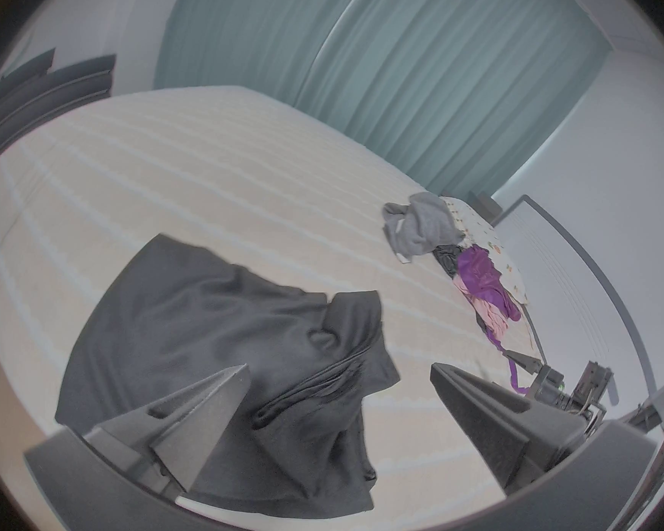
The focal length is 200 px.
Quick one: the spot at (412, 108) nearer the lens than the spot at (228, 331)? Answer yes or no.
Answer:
No
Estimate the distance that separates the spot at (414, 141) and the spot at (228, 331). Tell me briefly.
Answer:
Approximately 159cm.
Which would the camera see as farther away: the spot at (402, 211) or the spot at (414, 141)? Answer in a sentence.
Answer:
It's the spot at (414, 141).
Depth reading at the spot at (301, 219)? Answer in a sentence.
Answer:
The depth is 34cm.
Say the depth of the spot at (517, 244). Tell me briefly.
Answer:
Somewhere near 88cm.
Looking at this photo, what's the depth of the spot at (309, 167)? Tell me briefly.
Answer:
Close to 49cm.
